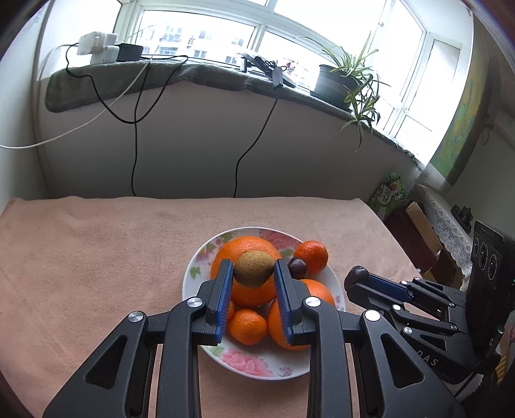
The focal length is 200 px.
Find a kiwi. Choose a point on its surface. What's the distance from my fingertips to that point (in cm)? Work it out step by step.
Where the fingertips would meet: pixel (253, 265), depth ≈ 13.1 cm
Kiwi: pixel (254, 266), depth ≈ 11.4 cm
Forward = object depth - fingertip depth = 11.4 - 13.1 = -1.7 cm
Right of the fingertips ≈ 0.1 cm
Down from the fingertips ≈ -0.4 cm
Distance = sqrt(forward^2 + right^2 + down^2) = sqrt((-1.7)^2 + 0.1^2 + (-0.4)^2) = 1.7 cm
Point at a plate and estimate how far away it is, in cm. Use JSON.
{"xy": [263, 360], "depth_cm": 14.1}
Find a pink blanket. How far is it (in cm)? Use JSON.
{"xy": [126, 257], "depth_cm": 19.0}
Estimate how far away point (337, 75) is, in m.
0.42
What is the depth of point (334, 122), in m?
0.46
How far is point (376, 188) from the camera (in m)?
0.76
